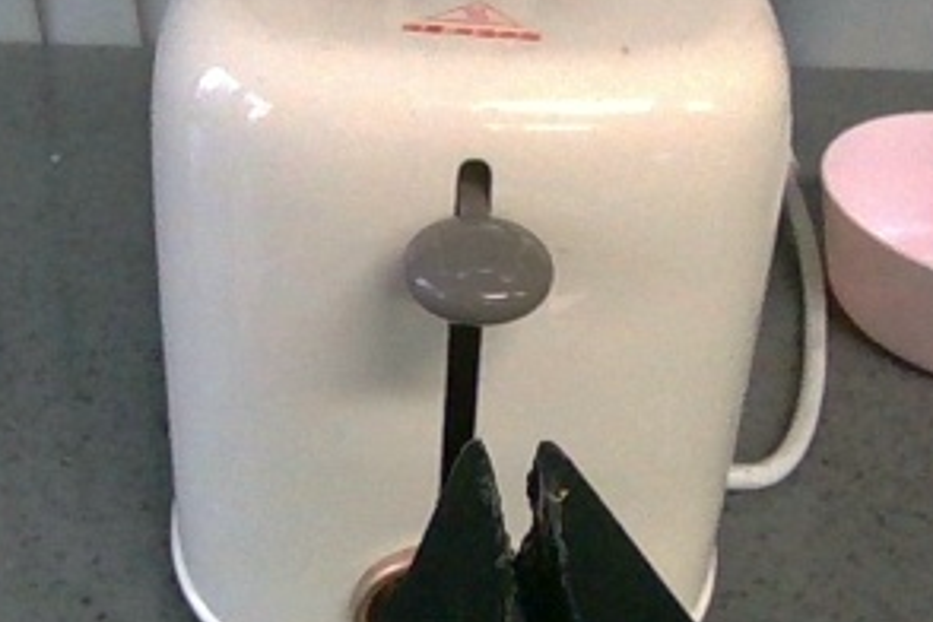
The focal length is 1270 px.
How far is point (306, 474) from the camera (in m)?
0.242
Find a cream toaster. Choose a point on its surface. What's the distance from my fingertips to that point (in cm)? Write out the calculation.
Where the fingertips would meet: pixel (481, 463), depth ≈ 10.2 cm
Cream toaster: pixel (468, 201), depth ≈ 20.5 cm
Forward = object depth - fingertip depth = 20.5 - 10.2 = 10.3 cm
Right of the fingertips ≈ 0.7 cm
Down from the fingertips ≈ -2.0 cm
Total distance = sqrt(forward^2 + right^2 + down^2) = sqrt(10.3^2 + 0.7^2 + (-2.0)^2) = 10.5 cm
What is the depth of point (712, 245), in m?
0.222
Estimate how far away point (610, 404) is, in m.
0.233
